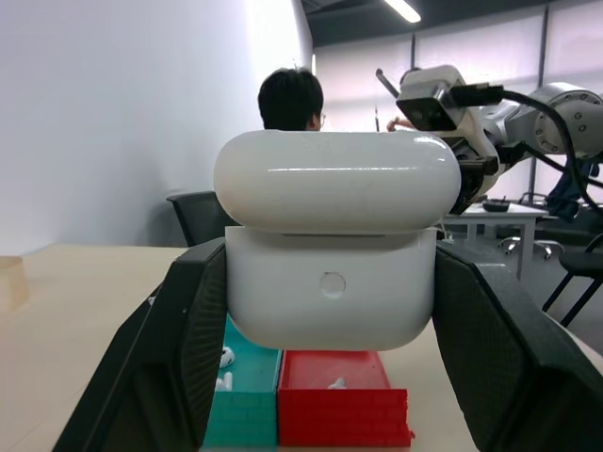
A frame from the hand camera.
> If you measured straight from the case @ 332,283 to the person @ 291,99 with a ruler, what would you get? Use centimeters. Number only.
96.1
> If you measured straight from point 272,368 to point 391,176 with a ruler, what would you get? Use centimeters. Number only.
30.6
> If you measured straight from point 178,267 to point 45,435 with a ruler, what would you get? Use centimeters. Number only.
28.9
